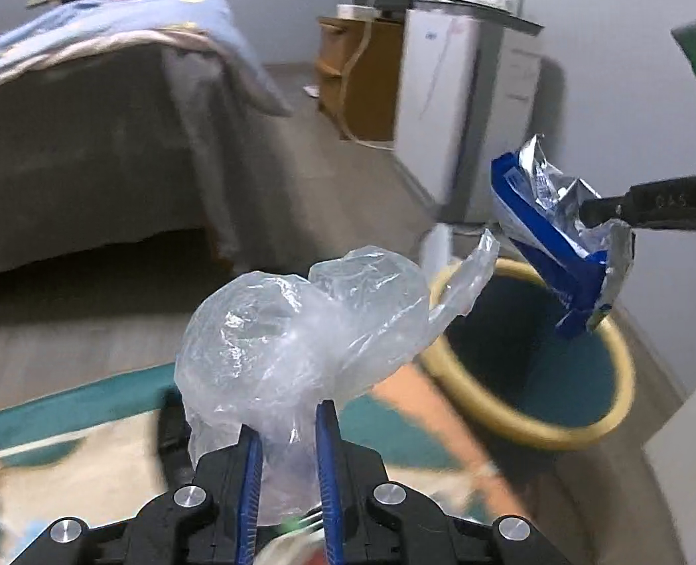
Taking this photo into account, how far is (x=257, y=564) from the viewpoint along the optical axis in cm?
18.0

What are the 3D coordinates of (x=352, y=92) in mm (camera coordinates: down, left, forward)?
(-721, -36, 1436)

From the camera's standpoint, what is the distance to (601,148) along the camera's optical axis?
31.45 inches

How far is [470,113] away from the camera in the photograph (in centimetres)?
91.6

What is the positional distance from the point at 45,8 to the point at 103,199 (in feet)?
9.257

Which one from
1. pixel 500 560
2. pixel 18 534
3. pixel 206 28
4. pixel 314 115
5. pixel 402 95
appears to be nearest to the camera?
pixel 500 560

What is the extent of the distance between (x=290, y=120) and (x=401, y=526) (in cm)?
185.4

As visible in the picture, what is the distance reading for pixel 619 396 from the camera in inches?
13.57

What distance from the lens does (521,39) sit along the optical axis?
2.653 feet

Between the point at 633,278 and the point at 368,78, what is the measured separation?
1.135 meters

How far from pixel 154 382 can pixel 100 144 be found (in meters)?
0.460

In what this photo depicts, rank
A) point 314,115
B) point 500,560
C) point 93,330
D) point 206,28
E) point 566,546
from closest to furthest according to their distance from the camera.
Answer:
point 500,560 → point 566,546 → point 206,28 → point 93,330 → point 314,115

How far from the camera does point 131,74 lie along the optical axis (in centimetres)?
52.5

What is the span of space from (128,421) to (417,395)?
0.829 feet

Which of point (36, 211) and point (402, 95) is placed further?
point (402, 95)

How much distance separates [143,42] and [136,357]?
53.6 cm

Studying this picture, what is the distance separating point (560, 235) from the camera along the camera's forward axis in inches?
9.02

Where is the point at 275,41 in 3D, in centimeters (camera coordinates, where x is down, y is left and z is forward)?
(-181.4, 47.8, 264.3)

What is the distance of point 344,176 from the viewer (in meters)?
1.277

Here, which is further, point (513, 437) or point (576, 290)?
point (513, 437)

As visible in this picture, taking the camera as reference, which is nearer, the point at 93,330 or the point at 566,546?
the point at 566,546

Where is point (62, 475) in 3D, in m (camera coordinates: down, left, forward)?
(0.154, 0.227, 0.242)

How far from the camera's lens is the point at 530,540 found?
6.0 centimetres
